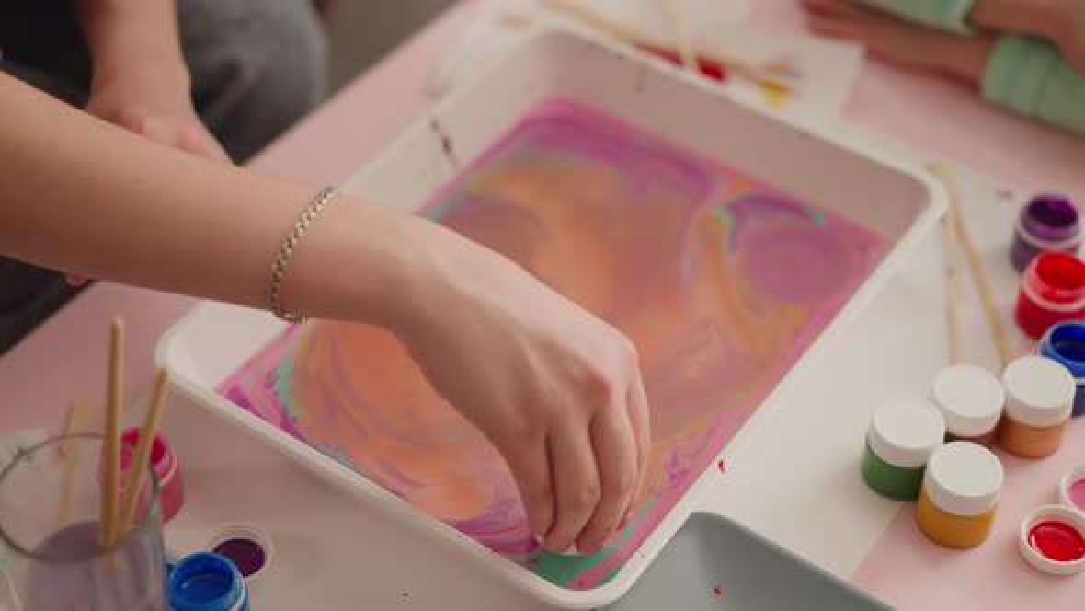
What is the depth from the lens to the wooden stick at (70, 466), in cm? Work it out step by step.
Edges: (80, 402), (59, 523)
Actual size across the line of sight ≈ 6.7 cm
Size in pixels = √((80 − 59)² + (523 − 402)²) = 123 px
Focal length ≈ 1310 px
Distance from the camera = focal length × actual size / size in pixels = 1310 × 6.7 / 123 = 71.4 cm
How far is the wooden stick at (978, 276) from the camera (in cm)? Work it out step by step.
Edges: (929, 162), (956, 360)
Actual size across the line of sight ≈ 15.5 cm
Size in pixels = √((956 − 929)² + (360 − 162)²) = 200 px
Distance from the camera = focal length × actual size / size in pixels = 1310 × 15.5 / 200 = 101.5 cm
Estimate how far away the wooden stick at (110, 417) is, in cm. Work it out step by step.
Edges: (114, 318), (109, 544)
Actual size across the line of sight ≈ 11.0 cm
Size in pixels = √((114 − 109)² + (544 − 318)²) = 226 px
Distance from the camera = focal length × actual size / size in pixels = 1310 × 11.0 / 226 = 63.8 cm
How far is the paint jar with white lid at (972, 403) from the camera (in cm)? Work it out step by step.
Edges: (968, 363), (968, 440)
Actual size across the line of sight ≈ 5.1 cm
Size in pixels = 440 − 363 = 77 px
Distance from the camera = focal length × actual size / size in pixels = 1310 × 5.1 / 77 = 86.8 cm
